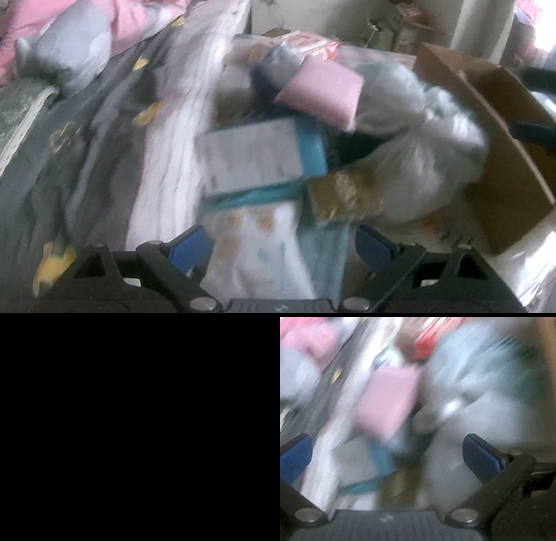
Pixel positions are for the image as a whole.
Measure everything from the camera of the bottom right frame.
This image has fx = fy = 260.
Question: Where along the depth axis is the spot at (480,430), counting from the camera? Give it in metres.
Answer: 0.235 m

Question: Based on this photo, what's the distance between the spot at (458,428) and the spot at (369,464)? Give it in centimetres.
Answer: 19.0 cm

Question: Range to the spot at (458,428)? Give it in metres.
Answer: 0.252 m

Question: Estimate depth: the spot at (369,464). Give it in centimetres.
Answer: 39.6 cm

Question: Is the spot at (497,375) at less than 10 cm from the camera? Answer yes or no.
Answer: No

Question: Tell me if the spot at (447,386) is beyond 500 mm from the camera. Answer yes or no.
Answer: No

